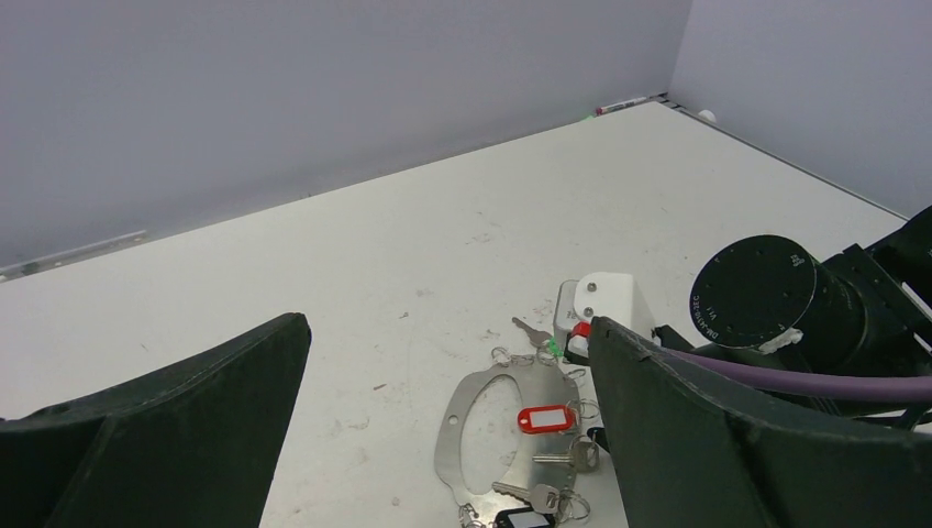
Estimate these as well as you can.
<question>The red tag @ x=548, y=418: nearer than 0.4 metres to the end effector's fingertips?</question>
<answer>Yes.</answer>
